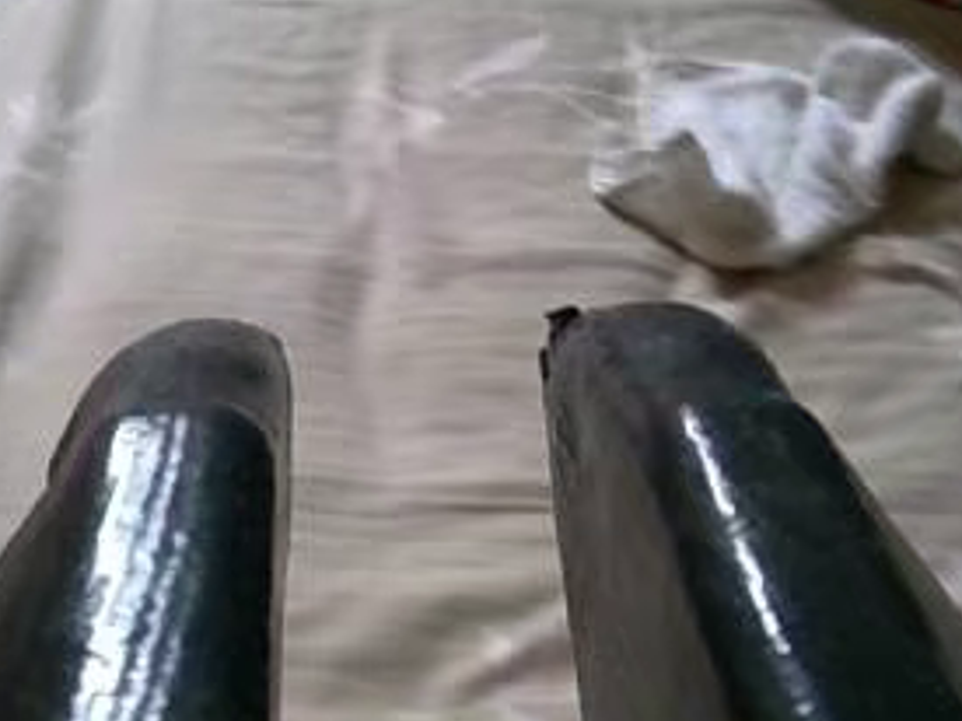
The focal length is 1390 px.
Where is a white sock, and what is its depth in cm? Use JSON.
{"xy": [778, 145], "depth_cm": 68.6}
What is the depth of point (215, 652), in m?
0.063
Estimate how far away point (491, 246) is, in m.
0.667
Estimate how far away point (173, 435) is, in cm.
7.3
